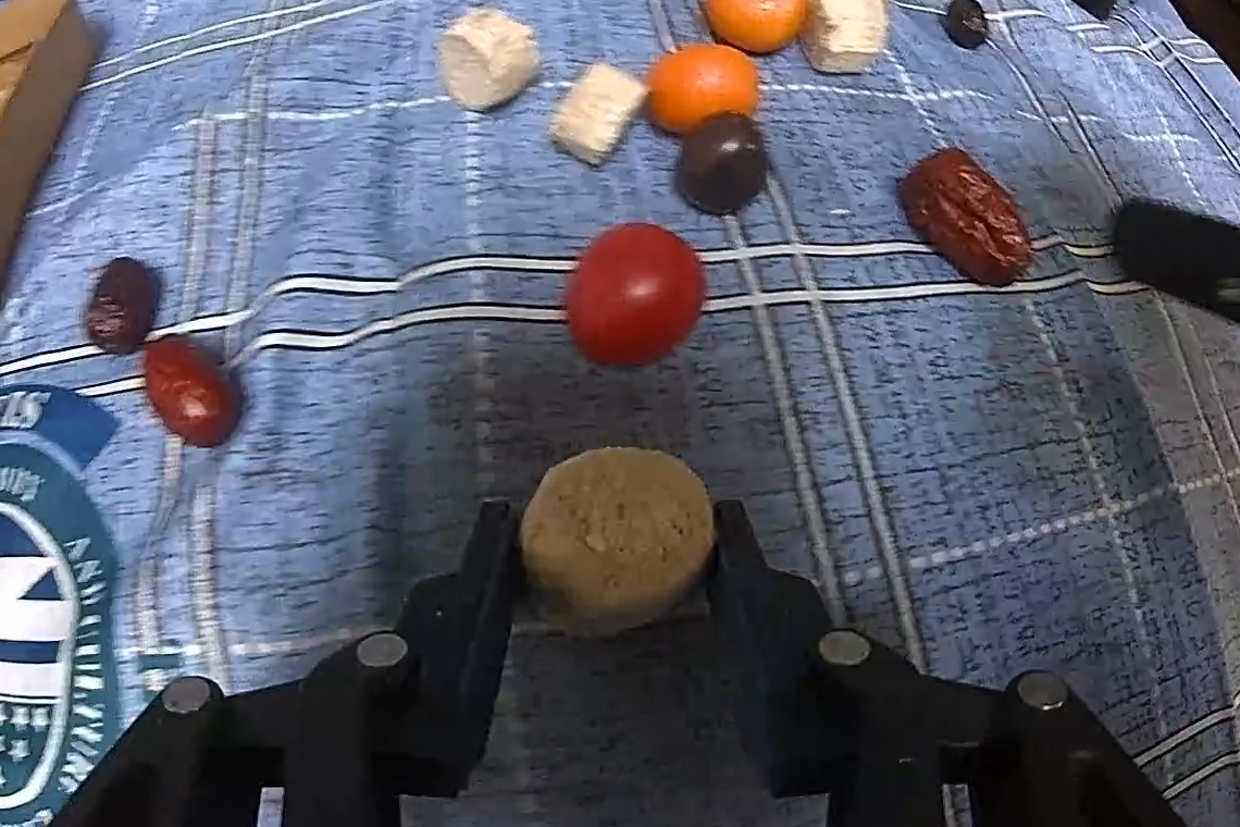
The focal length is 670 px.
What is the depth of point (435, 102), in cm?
19.4
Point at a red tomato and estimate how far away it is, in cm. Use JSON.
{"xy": [637, 288], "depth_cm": 13.7}
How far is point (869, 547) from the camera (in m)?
0.135
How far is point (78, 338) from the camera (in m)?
0.145
